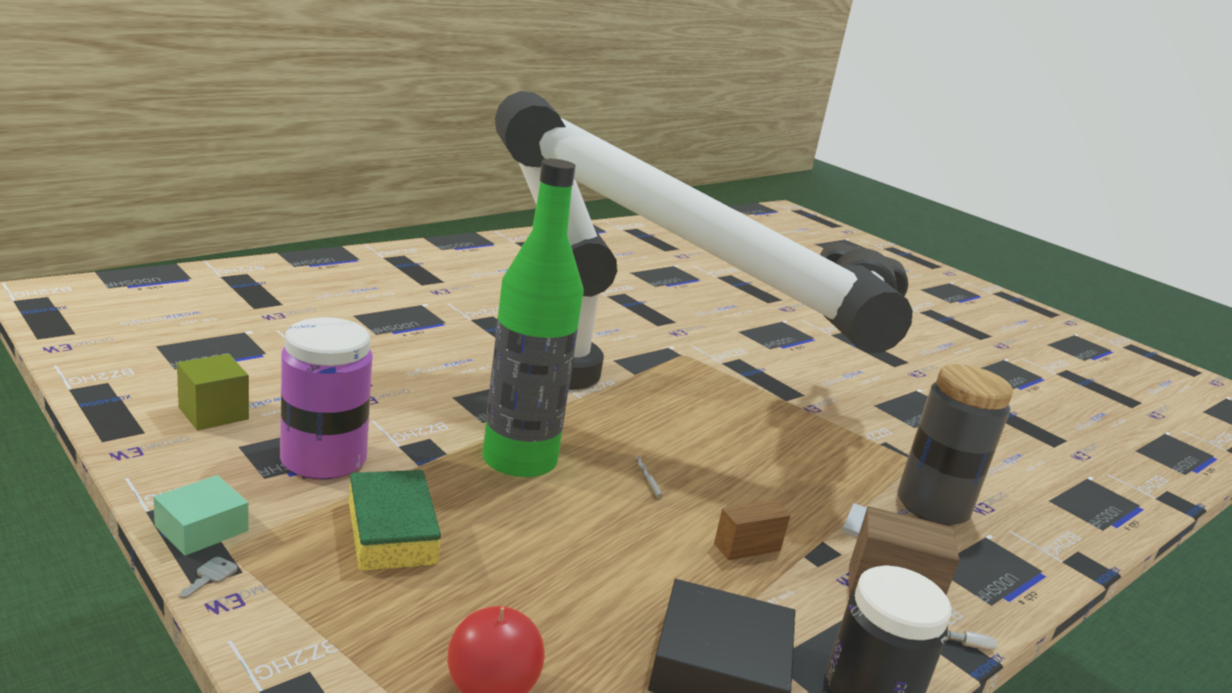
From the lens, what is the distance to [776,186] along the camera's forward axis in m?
5.168

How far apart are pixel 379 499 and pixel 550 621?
18.0cm

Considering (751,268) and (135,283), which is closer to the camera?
(751,268)

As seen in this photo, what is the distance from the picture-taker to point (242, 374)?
0.928 m

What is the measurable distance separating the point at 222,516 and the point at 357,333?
0.193 m

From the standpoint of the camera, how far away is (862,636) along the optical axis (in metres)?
0.687

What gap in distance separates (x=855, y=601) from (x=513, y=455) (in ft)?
1.174

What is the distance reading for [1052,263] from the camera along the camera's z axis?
4621 millimetres

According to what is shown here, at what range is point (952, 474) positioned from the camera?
0.941 m

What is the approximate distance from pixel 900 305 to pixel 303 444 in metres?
0.560

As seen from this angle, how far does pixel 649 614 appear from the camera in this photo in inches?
30.60

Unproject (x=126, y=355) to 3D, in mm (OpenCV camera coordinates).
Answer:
(-523, 10, 1027)

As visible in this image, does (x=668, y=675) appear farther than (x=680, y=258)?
No

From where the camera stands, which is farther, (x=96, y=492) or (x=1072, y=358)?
(x=1072, y=358)

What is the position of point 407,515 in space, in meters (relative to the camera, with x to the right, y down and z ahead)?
(-0.173, 0.140, 0.794)

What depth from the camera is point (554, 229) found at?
2.792 feet

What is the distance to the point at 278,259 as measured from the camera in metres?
1.333
